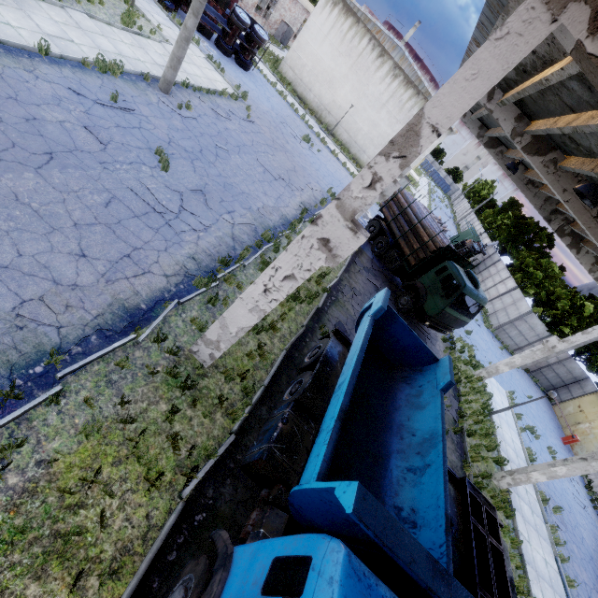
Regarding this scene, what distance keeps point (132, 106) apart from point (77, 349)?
9.86m

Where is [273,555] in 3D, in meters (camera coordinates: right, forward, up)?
(-0.28, 3.27, -2.81)

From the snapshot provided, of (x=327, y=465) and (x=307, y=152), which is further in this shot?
(x=307, y=152)

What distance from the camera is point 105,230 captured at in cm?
736

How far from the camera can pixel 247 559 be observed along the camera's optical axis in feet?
11.6

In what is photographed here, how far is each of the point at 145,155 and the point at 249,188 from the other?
4.43 m

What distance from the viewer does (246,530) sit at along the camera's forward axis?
4.84m

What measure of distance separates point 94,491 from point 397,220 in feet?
59.2

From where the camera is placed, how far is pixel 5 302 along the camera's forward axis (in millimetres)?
5254

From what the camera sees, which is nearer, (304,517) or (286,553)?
(286,553)

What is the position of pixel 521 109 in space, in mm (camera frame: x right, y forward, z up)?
(5724, 7680, 4860)

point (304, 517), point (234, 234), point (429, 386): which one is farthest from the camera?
point (234, 234)

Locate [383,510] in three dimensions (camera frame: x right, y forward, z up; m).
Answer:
(0.92, 3.26, -2.31)

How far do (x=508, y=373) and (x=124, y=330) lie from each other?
28.4 metres

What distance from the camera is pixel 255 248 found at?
36.3 ft

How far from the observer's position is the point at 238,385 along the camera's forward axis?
739cm

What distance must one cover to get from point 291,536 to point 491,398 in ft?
61.2

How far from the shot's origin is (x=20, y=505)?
4.11m

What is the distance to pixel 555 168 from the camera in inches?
307

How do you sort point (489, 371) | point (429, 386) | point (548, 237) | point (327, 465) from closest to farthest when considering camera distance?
1. point (327, 465)
2. point (429, 386)
3. point (489, 371)
4. point (548, 237)

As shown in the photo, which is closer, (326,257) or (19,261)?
(326,257)

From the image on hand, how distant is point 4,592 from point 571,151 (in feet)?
42.6

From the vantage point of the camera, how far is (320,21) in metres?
27.0
